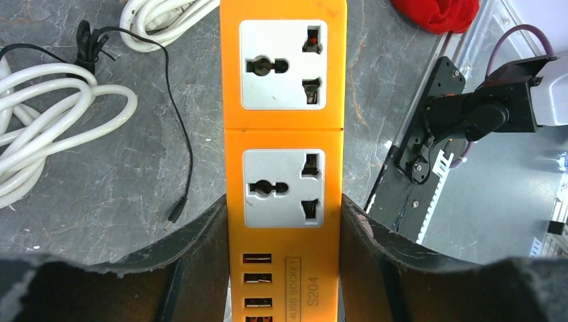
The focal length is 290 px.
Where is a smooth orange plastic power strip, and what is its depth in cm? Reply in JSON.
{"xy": [302, 248], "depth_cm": 12.4}
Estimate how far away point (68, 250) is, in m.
0.243
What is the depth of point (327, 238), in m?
0.124
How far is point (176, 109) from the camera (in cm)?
27.5
